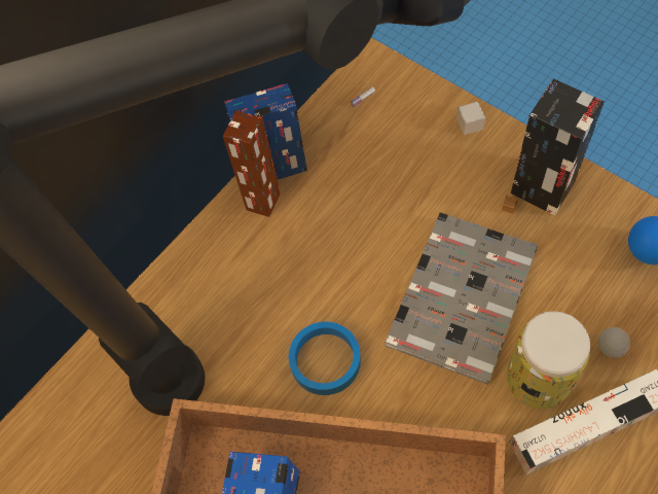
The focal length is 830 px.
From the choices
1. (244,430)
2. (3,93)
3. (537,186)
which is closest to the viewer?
(3,93)

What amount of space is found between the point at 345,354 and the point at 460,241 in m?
0.226

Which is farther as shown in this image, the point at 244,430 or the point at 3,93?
the point at 244,430

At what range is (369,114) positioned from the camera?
128.3 centimetres

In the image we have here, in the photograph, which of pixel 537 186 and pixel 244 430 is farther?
pixel 537 186

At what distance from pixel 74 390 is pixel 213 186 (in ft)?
1.372

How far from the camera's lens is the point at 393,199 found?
1.211 metres

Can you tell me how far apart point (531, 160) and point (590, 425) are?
1.159 ft

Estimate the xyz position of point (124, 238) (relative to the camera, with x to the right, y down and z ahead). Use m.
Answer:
(-0.302, -0.013, 1.249)

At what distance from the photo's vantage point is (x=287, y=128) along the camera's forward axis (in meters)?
1.138

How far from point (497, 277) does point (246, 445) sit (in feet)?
1.311

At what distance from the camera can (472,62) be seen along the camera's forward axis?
2.334 meters

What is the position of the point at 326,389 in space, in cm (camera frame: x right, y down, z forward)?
(-0.3, 18.1, 106.2)

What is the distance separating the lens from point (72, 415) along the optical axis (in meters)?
1.096

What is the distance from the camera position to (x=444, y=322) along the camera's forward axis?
3.617 feet

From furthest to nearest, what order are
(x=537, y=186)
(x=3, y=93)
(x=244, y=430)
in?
(x=537, y=186)
(x=244, y=430)
(x=3, y=93)

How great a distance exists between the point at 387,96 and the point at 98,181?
459 mm

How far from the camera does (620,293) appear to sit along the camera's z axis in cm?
111.9

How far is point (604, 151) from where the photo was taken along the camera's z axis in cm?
216.9

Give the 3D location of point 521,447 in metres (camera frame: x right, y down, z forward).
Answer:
(0.233, 0.242, 0.998)

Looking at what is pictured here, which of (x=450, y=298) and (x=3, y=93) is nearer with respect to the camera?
(x=3, y=93)

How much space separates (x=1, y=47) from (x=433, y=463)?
0.682 metres

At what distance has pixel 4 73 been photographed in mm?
577
